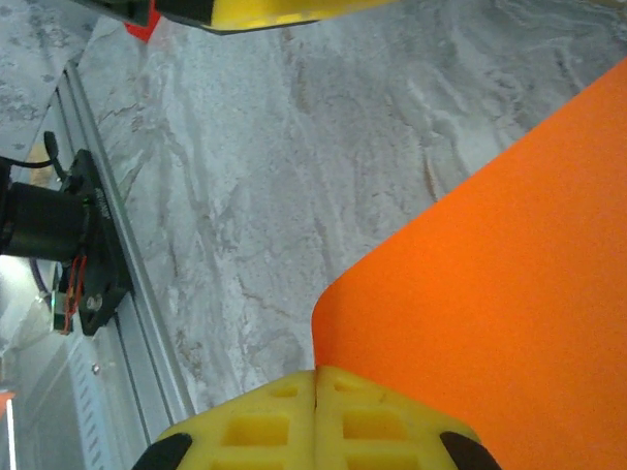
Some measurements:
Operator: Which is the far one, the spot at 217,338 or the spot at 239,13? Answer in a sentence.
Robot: Between the spot at 239,13 and the spot at 217,338, the one that lies farther from the camera is the spot at 217,338.
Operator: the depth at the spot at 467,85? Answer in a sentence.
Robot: Measured from the camera, the spot at 467,85 is 156 mm away.
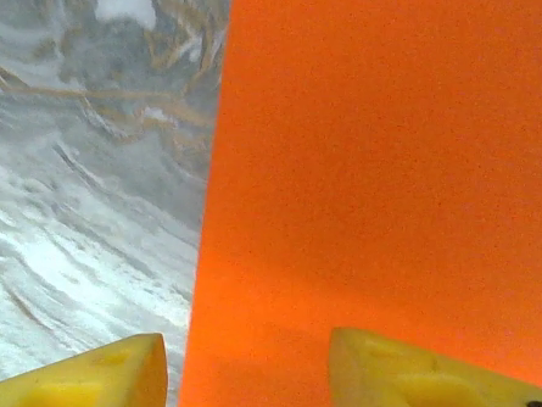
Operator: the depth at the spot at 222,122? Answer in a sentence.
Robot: Measured from the camera, the spot at 222,122 is 141 mm away.
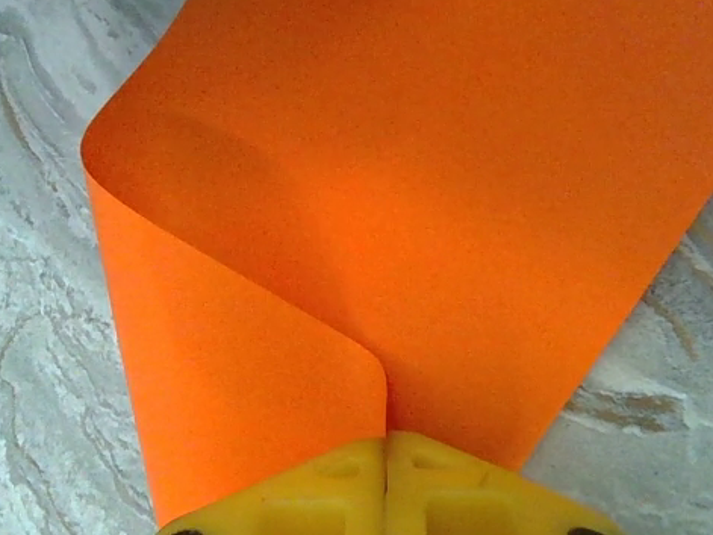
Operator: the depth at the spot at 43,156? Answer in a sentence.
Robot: Measured from the camera, the spot at 43,156 is 134 mm away.
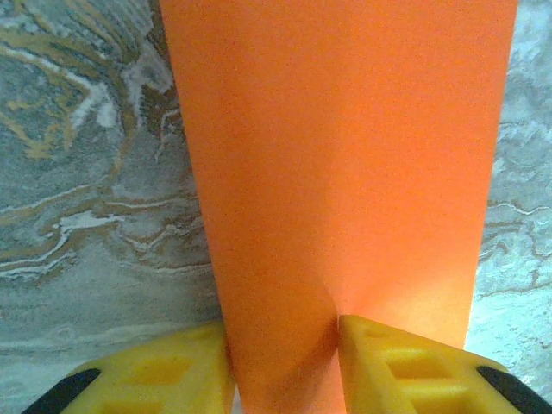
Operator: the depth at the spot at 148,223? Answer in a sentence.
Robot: Measured from the camera, the spot at 148,223 is 73 mm away.
